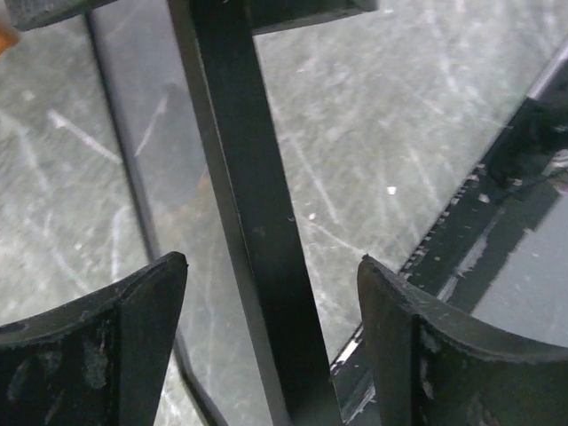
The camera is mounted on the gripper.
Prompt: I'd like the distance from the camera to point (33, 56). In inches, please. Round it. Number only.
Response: 16

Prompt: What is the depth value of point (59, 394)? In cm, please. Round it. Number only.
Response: 7

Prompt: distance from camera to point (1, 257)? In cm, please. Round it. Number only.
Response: 40

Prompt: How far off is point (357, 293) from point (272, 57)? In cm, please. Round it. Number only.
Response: 30

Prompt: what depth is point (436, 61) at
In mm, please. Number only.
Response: 480

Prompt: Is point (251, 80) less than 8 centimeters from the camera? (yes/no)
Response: No.

